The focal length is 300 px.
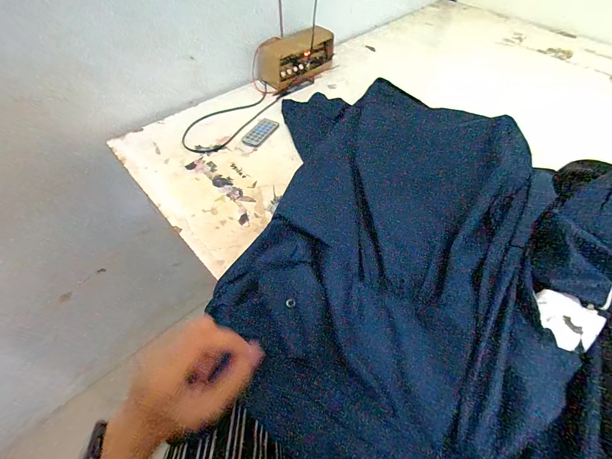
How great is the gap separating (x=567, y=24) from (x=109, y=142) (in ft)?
5.166

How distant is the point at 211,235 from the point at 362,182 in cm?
25.0

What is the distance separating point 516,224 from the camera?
0.374 meters

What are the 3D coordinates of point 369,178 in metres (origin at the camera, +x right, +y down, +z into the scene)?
(0.102, -0.081, 0.474)

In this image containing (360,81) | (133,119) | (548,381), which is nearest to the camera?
(548,381)

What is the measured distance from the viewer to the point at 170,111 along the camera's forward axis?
637mm

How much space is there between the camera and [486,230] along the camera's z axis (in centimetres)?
38.7

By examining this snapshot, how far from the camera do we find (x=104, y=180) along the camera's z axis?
2.019 ft

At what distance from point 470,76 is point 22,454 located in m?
1.896

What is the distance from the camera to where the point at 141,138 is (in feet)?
1.911

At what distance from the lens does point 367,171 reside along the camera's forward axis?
18.91 inches

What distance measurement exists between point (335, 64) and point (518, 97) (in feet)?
1.541

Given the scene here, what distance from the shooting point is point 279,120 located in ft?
2.042

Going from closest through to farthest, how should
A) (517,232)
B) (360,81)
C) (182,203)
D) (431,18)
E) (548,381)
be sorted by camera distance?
(548,381)
(517,232)
(182,203)
(360,81)
(431,18)

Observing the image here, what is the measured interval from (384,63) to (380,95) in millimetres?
244

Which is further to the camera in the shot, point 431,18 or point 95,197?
point 431,18

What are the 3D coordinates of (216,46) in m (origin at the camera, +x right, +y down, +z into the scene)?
(-0.192, -0.393, 0.638)

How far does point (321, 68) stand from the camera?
73.5cm

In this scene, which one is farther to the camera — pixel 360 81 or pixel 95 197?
pixel 360 81

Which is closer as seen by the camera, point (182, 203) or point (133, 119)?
point (182, 203)

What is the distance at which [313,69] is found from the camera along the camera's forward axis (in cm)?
72.3

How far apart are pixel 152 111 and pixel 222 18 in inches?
9.44

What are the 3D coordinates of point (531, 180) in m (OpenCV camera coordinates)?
(0.320, -0.070, 0.420)
